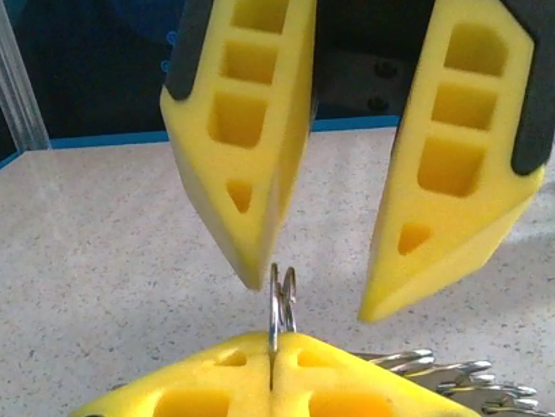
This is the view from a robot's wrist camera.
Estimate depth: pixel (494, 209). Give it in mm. Maybe 91 millimeters.
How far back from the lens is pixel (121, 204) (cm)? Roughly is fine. Estimated at 57 centimeters.
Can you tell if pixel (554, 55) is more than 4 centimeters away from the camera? yes
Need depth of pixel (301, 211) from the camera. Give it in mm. Maybe 503 millimeters.
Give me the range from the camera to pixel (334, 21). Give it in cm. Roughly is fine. Pixel (334, 21) sits about 14 centimeters away.
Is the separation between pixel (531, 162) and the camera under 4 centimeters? no
